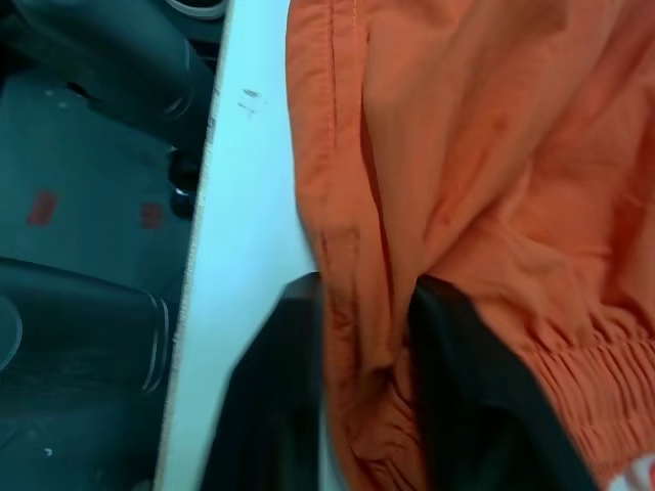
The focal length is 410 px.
Is the spot at pixel <207, 255> more in the foreground than the spot at pixel <188, 49>? True or false?
true

The spot at pixel <418, 463>: less than 5.6cm from camera? True or false?
false

How far into the scene is the spot at pixel <557, 158>, counting from the camera? (Unit: cm) Roughly is fine.
11

Quick sanity check: the spot at pixel <256, 250> more than 16cm out from the camera? True or false?
false

So is the spot at pixel <361, 256> further from the camera than 4.4cm, would you say? True or false?
true

Please report the distance between the lens and the spot at pixel <530, 45>. (Unit: cm) Roughly is fine.
10

